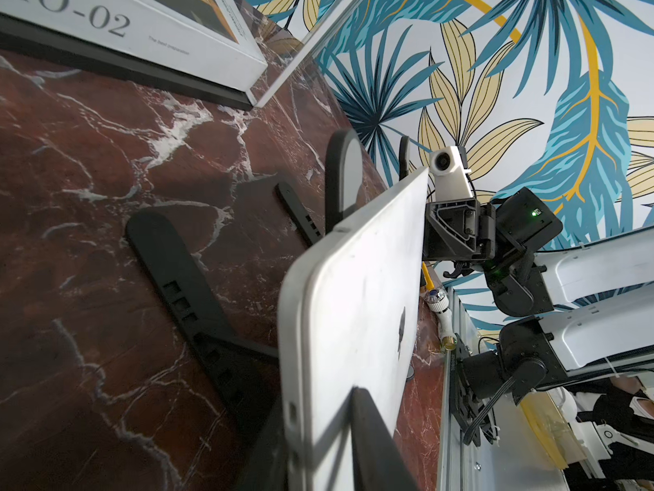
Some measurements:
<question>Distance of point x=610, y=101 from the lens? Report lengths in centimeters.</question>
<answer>55.5 centimeters</answer>
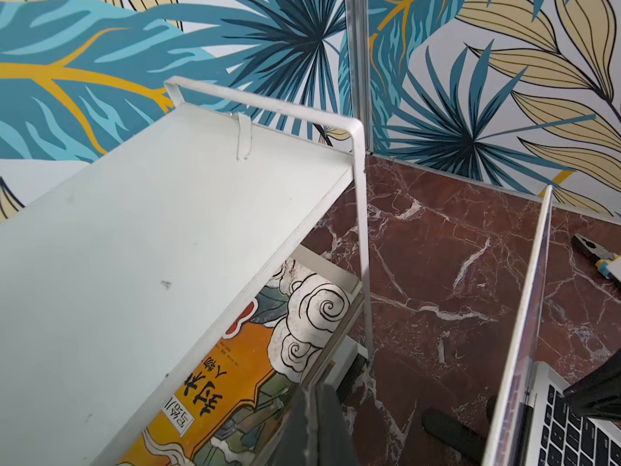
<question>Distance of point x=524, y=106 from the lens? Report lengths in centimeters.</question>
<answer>54.5 centimeters</answer>
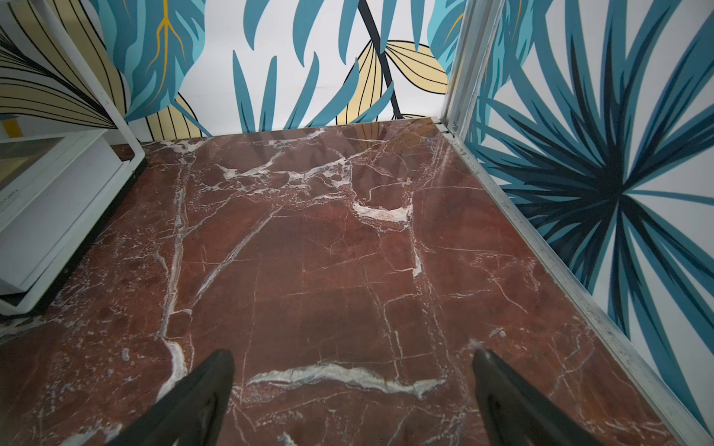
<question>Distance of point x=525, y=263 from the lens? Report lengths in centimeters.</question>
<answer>22.9 centimeters</answer>
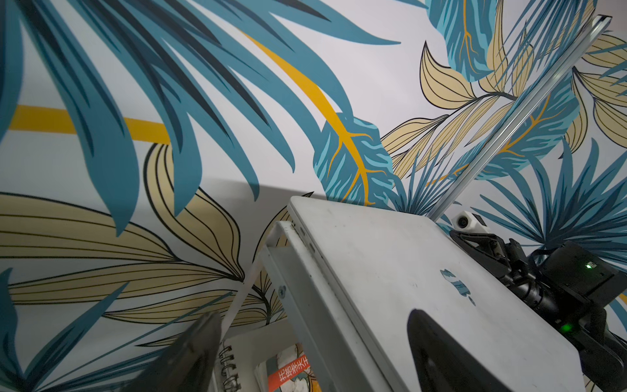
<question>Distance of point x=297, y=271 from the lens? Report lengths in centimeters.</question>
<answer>15.4 centimeters</answer>
